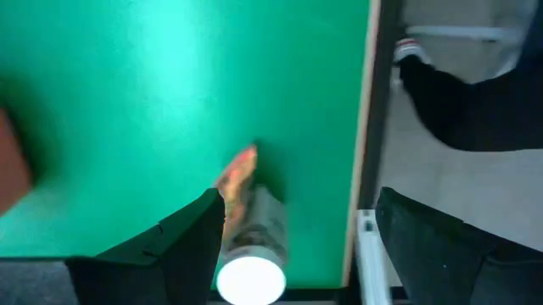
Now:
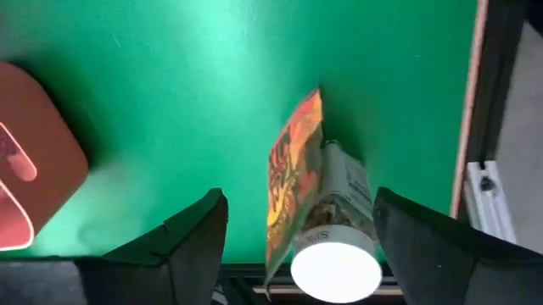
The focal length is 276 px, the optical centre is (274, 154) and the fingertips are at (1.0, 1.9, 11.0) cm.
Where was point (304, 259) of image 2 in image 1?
[229, 270]
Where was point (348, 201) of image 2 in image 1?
[266, 230]
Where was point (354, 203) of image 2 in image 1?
[270, 232]
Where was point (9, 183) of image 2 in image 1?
out of view
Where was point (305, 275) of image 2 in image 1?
[228, 283]
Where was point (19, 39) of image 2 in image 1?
out of view
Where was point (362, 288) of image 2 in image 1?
[269, 294]
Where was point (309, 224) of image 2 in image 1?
[234, 245]
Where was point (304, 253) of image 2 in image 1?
[230, 265]
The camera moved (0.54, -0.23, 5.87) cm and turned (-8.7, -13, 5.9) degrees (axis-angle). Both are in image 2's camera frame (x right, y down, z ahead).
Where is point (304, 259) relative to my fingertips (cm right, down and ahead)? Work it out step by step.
Same point in image 1: (229, 270)
Lens distortion: small
With the camera's turn undone = (229, 270) rotated by (8.7, 13, -5.9) degrees = (302, 223)
Shift in y = 223 - 259 = -36 px
Pixels from centre = 223 - 154 = 69 px
Depth = (focal length × move down - pixels from centre × move ahead) / shift = (276 × (-0.23) - 69 × 5.87) / (-36) = (-63.48 - 405.03) / (-36) = -468.51 / (-36) = 13.0 cm
Right of the camera = (x - centre x) × depth / focal length = (304 - 274) × 13.0 / 276 = 1.4 cm
Down from the camera = (y - centre y) × depth / focal length = (259 - 154) × 13.0 / 276 = 4.9 cm
Offset = (right, down, depth) - fingertips = (1.4, 4.9, 13.0) - (1.0, 1.9, 11.0) = (0.4, 3.0, 2.0) cm
Between the fingers? no
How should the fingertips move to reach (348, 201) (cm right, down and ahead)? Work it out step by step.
Same point in image 1: (266, 230)
Lens distortion: small
With the camera's turn undone = (266, 230) rotated by (8.7, 13, -5.9) degrees = (334, 185)
Shift in y = 185 - 201 = -16 px
Pixels from centre = 185 - 154 = 31 px
Depth = (focal length × move down - pixels from centre × move ahead) / shift = (276 × (-0.23) - 31 × 5.87) / (-16) = (-63.48 - 181.97) / (-16) = -245.45 / (-16) = 15.3 cm
Right of the camera = (x - centre x) × depth / focal length = (348 - 274) × 15.3 / 276 = 4.1 cm
Down from the camera = (y - centre y) × depth / focal length = (201 - 154) × 15.3 / 276 = 2.6 cm
Offset = (right, down, depth) - fingertips = (4.1, 2.6, 15.3) - (1.0, 1.9, 11.0) = (3.1, 0.7, 4.3) cm
Between the fingers? no
